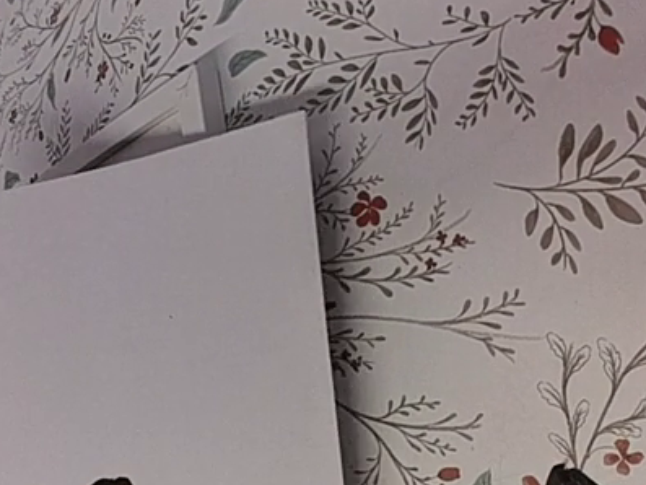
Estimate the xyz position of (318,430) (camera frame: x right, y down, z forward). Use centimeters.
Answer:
(-0.2, 7.2, 20.6)

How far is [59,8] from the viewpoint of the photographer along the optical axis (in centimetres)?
36.7

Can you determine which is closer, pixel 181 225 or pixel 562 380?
pixel 562 380

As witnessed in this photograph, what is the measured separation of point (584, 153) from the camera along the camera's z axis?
0.163 meters

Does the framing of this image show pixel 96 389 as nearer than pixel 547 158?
No

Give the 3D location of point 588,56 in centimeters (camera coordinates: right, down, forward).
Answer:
(8.8, -6.1, 16.2)

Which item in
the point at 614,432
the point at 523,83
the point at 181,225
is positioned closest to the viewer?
the point at 614,432

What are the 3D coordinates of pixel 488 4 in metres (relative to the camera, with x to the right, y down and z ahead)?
(0.060, -0.086, 0.183)

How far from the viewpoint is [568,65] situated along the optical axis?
16.6cm

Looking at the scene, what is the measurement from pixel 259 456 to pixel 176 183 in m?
0.117

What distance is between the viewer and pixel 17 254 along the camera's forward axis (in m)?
0.233

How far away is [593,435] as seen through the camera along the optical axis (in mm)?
158

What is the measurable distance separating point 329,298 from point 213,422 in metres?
0.071

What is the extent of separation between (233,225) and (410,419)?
0.102m

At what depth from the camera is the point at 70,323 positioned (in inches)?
9.15

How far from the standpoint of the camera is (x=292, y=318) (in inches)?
8.30

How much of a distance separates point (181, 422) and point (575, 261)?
6.62 inches

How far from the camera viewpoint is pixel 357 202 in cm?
21.2

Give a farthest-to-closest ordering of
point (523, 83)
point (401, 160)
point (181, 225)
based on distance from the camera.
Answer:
point (181, 225) → point (401, 160) → point (523, 83)

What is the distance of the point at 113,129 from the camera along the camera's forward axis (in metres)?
0.307

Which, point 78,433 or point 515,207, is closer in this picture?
point 515,207

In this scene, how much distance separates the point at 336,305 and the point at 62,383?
0.440 feet

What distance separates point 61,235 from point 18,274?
0.105ft
